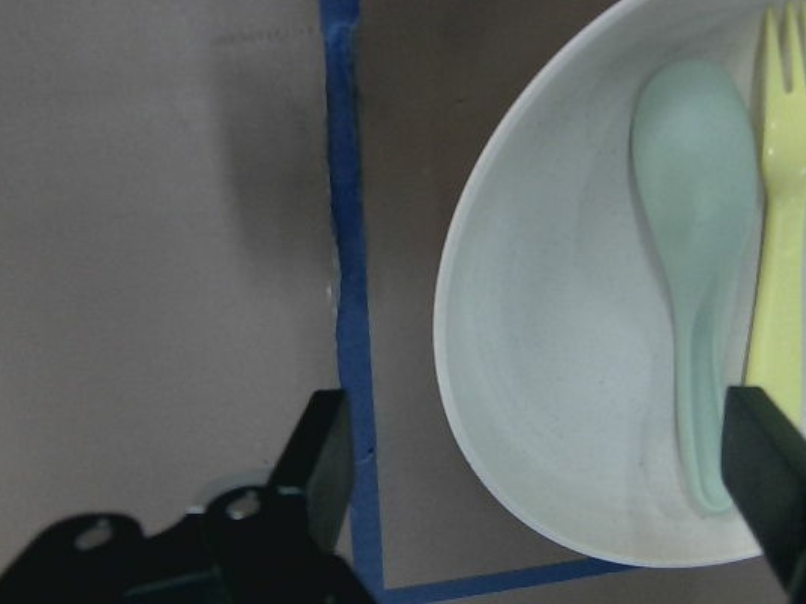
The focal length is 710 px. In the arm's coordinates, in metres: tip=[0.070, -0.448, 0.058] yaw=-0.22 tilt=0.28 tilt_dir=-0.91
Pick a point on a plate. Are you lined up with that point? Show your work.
Plate: pixel (553, 321)
Going straight down, the gripper lands at: (494, 315)
Offset right in the picture: about 0.020 m
Offset up in the picture: about -0.010 m
Picture right, in the arm's axes = (cos(yaw), sin(yaw)) = (cos(-0.22), sin(-0.22)) = (0.976, -0.218)
Picture up, in the arm's axes = (-sin(yaw), cos(yaw)) = (0.218, 0.976)
Move = offset right * picture right + offset up * picture up = 0.020 * (0.976, -0.218) + (-0.010) * (0.218, 0.976) = (0.017, -0.014) m
Target = tip + move = (0.070, -0.448) + (0.017, -0.014) = (0.087, -0.462) m
Length of the move = sqrt(0.017^2 + (-0.014)^2) = 0.022 m
Lined up (within 0.02 m)? 0.022 >= 0.02, so no
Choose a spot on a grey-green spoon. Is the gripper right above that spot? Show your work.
Grey-green spoon: pixel (693, 151)
Going straight down, the gripper lands at: (494, 315)
Offset right in the picture: about 0.057 m
Offset up in the picture: about 0.043 m
Picture right, in the arm's axes = (cos(yaw), sin(yaw)) = (cos(-0.22), sin(-0.22)) = (0.976, -0.218)
Picture up, in the arm's axes = (-sin(yaw), cos(yaw)) = (0.218, 0.976)
Move = offset right * picture right + offset up * picture up = 0.057 * (0.976, -0.218) + 0.043 * (0.218, 0.976) = (0.065, 0.030) m
Target = tip + move = (0.070, -0.448) + (0.065, 0.030) = (0.135, -0.418) m
Length of the move = sqrt(0.065^2 + 0.030^2) = 0.072 m
Lined up (within 0.02 m)? 0.072 >= 0.02, so no
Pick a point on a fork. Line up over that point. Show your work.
Fork: pixel (803, 100)
Going straight down, the gripper lands at: (494, 315)
Offset right in the picture: about 0.087 m
Offset up in the picture: about 0.057 m
Picture right, in the arm's axes = (cos(yaw), sin(yaw)) = (cos(-0.22), sin(-0.22)) = (0.976, -0.218)
Picture up, in the arm's axes = (-sin(yaw), cos(yaw)) = (0.218, 0.976)
Move = offset right * picture right + offset up * picture up = 0.087 * (0.976, -0.218) + 0.057 * (0.218, 0.976) = (0.097, 0.037) m
Target = tip + move = (0.070, -0.448) + (0.097, 0.037) = (0.167, -0.411) m
Length of the move = sqrt(0.097^2 + 0.037^2) = 0.104 m
Lined up before moving (within 0.02 m)? 0.104 >= 0.02, so no
